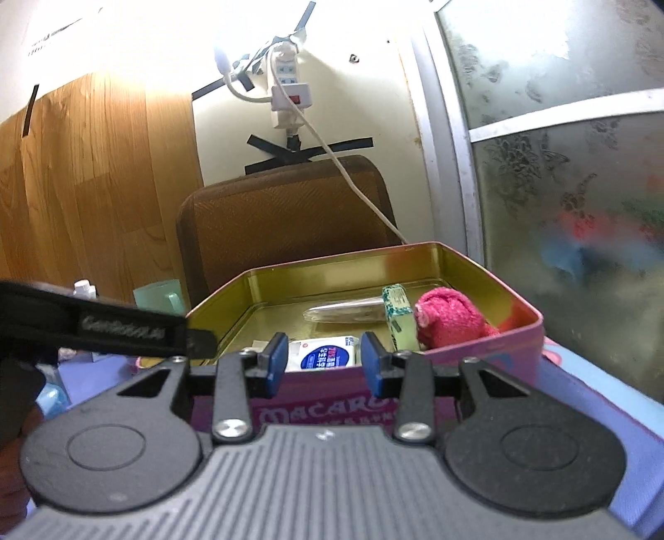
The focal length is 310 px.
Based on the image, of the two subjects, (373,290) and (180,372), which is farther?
(373,290)

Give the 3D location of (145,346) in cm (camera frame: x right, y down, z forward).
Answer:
(-7.3, 3.3, 10.9)

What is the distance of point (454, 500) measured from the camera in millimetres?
36

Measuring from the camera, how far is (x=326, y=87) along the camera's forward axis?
0.495 metres

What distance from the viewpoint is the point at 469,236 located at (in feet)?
1.736

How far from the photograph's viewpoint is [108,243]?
18.45 inches

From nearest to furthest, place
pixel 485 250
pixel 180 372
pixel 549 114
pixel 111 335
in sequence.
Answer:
pixel 180 372 → pixel 111 335 → pixel 549 114 → pixel 485 250

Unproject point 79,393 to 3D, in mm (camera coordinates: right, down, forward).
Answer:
(-307, 160, 275)

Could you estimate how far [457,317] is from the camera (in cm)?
23.9

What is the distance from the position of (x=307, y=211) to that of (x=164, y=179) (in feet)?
0.842

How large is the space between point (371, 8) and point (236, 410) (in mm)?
713

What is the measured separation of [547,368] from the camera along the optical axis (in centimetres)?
19.6

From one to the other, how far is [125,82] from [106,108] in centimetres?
5.9

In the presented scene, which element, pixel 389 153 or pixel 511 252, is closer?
pixel 511 252

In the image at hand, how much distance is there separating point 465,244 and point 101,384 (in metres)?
0.638

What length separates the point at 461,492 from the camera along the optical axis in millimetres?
37

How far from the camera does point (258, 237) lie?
488 millimetres

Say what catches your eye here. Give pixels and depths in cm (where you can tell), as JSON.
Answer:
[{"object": "clear plastic packet", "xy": [344, 312]}, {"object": "green-white sponge", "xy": [398, 312], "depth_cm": 24.7}, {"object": "pink tin", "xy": [490, 357]}, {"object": "green cup", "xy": [159, 297], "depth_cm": 40.3}, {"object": "white-blue tissue pack", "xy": [326, 353], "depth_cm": 28.0}, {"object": "pink cloth ball", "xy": [450, 317], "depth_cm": 24.1}]
